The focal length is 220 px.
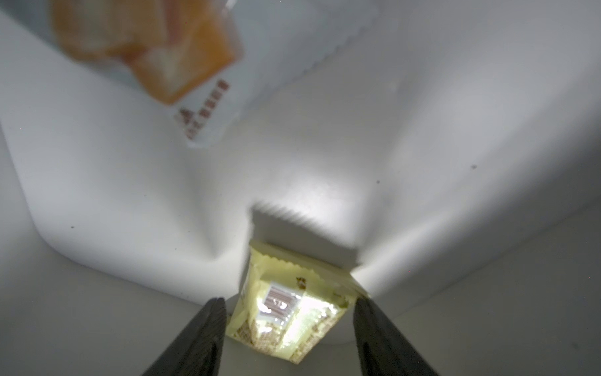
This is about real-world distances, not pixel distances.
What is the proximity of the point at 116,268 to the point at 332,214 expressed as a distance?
0.403 feet

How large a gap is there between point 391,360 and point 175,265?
10.3 cm

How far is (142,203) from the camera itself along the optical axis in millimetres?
90

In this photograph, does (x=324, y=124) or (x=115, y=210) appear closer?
(x=324, y=124)

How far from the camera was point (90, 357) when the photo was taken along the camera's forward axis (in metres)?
0.099

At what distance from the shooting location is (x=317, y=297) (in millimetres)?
93

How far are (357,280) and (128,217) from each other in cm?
10.7

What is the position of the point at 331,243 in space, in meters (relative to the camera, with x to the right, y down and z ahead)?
(0.013, 0.021, 0.094)

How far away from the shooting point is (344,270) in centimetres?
10.4

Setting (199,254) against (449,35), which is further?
(199,254)

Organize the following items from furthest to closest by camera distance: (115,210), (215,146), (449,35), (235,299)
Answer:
1. (235,299)
2. (115,210)
3. (215,146)
4. (449,35)

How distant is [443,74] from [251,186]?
0.064 meters

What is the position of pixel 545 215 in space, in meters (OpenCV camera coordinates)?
(0.083, 0.009, 0.079)

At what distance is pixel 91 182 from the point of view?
3.35 inches

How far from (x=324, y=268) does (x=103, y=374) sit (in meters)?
0.109

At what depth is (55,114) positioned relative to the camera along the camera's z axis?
0.227ft

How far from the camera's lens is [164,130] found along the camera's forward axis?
0.070 meters

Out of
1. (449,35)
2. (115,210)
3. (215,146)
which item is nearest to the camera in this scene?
(449,35)

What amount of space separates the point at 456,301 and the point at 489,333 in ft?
0.054

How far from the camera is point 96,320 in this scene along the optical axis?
10.8 centimetres

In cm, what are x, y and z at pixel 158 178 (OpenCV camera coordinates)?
(-5.3, -0.3, 8.1)

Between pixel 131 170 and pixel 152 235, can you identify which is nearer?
pixel 131 170

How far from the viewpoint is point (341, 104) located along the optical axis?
62 millimetres
